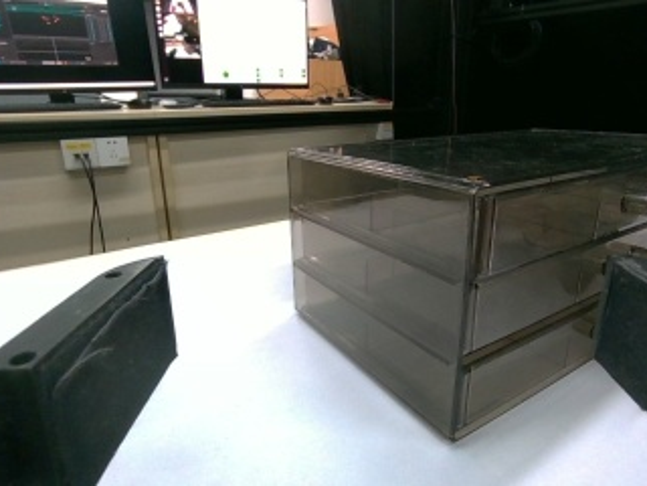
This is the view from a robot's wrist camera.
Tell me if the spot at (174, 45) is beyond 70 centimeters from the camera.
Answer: yep
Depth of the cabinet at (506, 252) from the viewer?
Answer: roughly 16.3 centimeters
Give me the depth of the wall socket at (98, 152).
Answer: roughly 101.2 centimeters
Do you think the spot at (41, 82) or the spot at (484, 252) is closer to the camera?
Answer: the spot at (484, 252)
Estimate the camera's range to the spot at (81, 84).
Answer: roughly 110.1 centimeters
